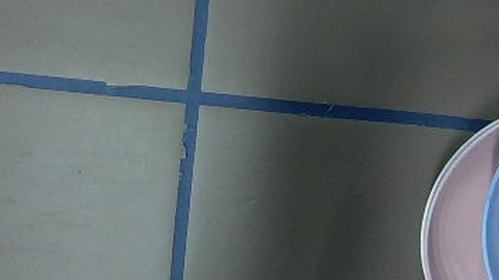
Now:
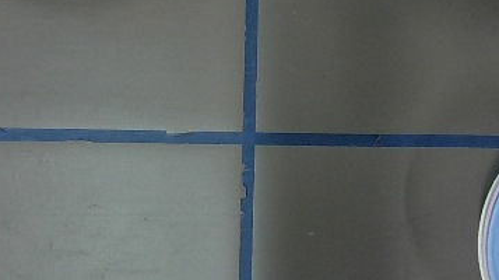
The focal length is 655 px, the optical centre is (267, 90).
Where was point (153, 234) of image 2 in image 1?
[86, 188]
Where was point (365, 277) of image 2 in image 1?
[304, 250]
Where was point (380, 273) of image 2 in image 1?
[320, 247]
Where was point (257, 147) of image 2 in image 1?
[202, 107]
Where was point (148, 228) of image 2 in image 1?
[82, 182]
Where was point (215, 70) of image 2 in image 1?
[162, 22]
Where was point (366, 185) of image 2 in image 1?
[313, 156]
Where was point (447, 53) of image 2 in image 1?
[412, 25]
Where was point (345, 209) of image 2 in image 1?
[289, 179]
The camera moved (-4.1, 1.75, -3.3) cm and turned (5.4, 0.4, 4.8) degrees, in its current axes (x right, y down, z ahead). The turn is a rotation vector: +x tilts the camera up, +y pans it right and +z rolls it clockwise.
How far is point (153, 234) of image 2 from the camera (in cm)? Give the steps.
Match in image 1: (86, 188)
Lens distortion: small
Corrected for the turn = (86, 188) rotated by (-5.4, -0.4, -4.8) degrees = (89, 268)
Disparity in x = 89 - 153 = -64 px
Pixels from centre = 89 - 267 = -178 px
Depth = (focal length * move right - pixels from centre * move ahead) / disparity = (655 * (-4.1) - (-178) * (-3.3)) / (-64) = (-2685.5 - 587.4) / (-64) = -3272.9 / (-64) = 51.1 cm
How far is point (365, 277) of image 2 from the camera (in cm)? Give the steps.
Match in image 1: (304, 250)
Lens distortion: small
Corrected for the turn = (304, 250) rotated by (-5.4, -0.4, -4.8) degrees = (317, 313)
Disparity in x = 317 - 365 = -48 px
Pixels from centre = 317 - 267 = 50 px
Depth = (focal length * move right - pixels from centre * move ahead) / disparity = (655 * (-4.1) - 50 * (-3.3)) / (-48) = (-2685.5 - (-165)) / (-48) = -2520.5 / (-48) = 52.5 cm
